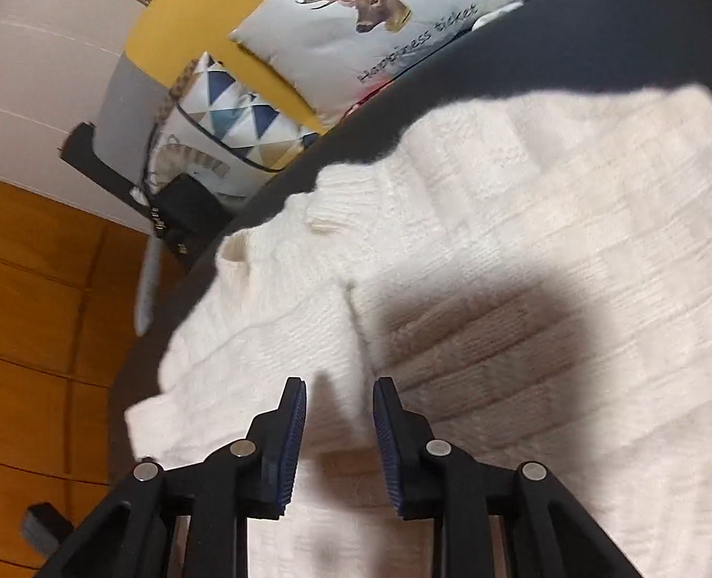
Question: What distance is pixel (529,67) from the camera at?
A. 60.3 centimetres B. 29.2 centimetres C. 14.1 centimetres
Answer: C. 14.1 centimetres

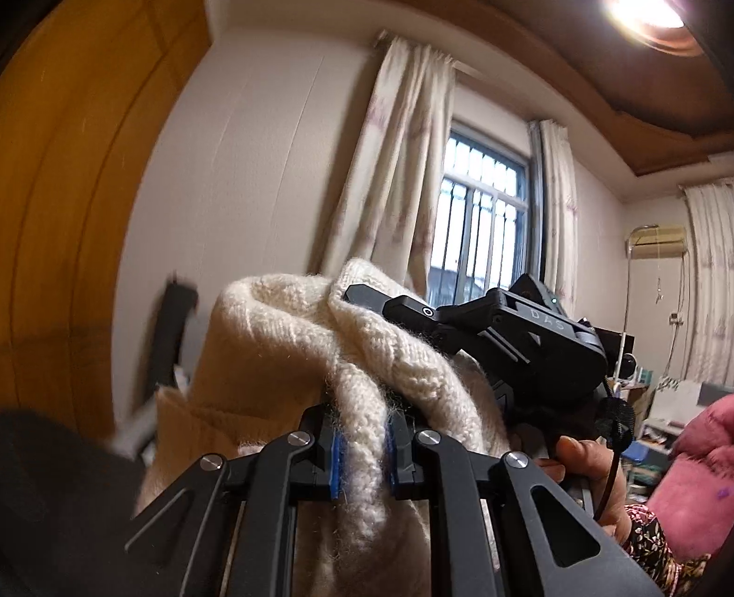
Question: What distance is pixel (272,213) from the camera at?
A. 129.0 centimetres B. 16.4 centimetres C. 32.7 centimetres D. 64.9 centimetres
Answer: A. 129.0 centimetres

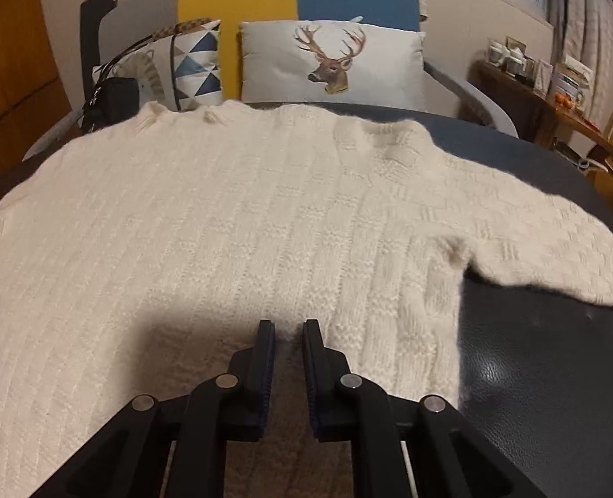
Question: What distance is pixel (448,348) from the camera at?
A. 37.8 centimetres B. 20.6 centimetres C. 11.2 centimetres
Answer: C. 11.2 centimetres

